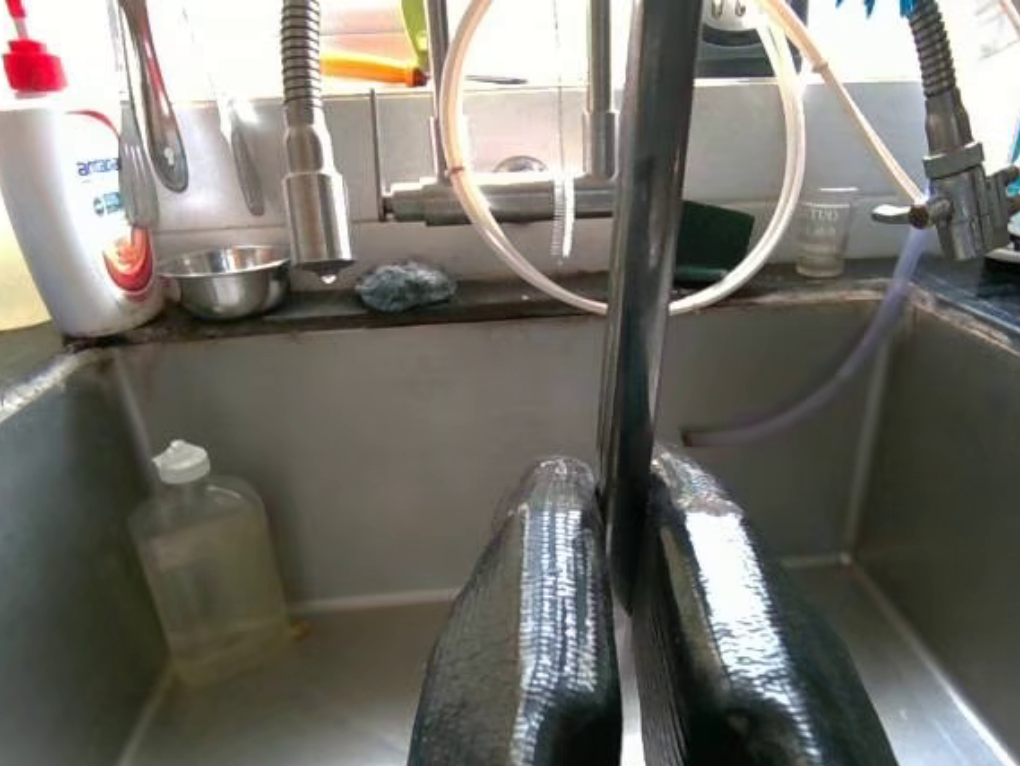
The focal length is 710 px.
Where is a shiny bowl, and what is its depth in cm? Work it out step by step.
Position in the image: (235, 282)
Edges: (175, 291), (287, 275)
Size in the image = √((287 - 175)² + (291 - 275)²) = 113 px
Actual size ≈ 7.0 cm
Distance = focal length × actual size / size in the image = 710 × 7.0 / 113 = 44.0 cm
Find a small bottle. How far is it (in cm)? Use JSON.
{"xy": [199, 533], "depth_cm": 44.9}
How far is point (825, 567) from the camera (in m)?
0.575
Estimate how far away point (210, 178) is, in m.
0.469
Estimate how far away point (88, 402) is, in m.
0.425
